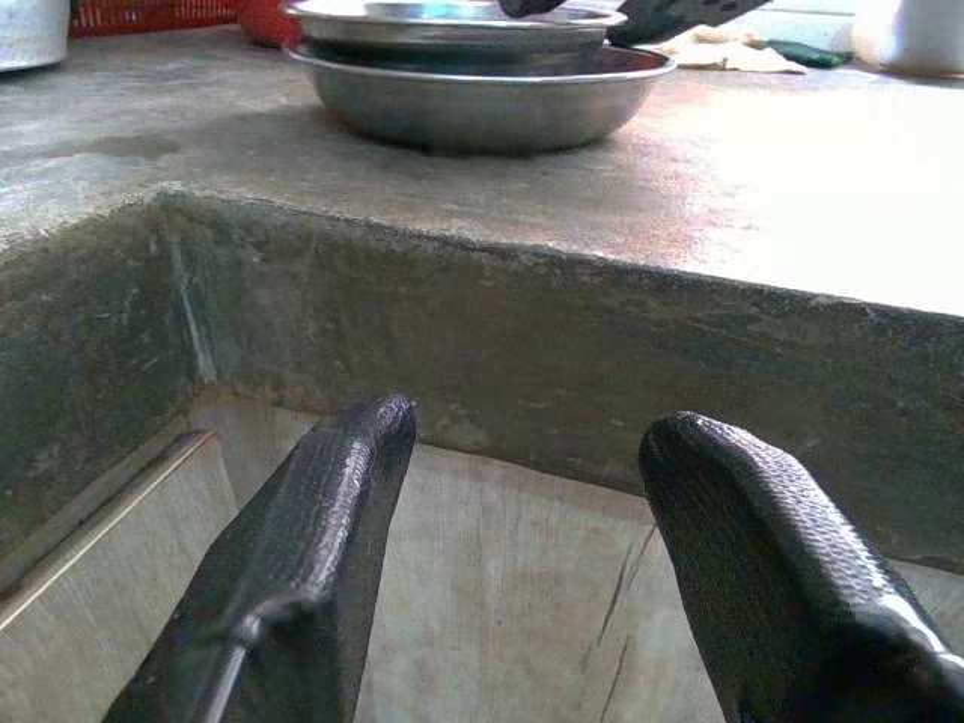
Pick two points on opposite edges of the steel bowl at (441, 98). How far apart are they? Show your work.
Actual size ≈ 12.6 cm
Edge pixels: (319, 97), (641, 101)
Size in pixels = √((641 - 319)² + (101 - 97)²) = 322 px
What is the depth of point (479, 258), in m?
0.167
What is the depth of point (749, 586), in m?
0.069
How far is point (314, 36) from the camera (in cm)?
22.9
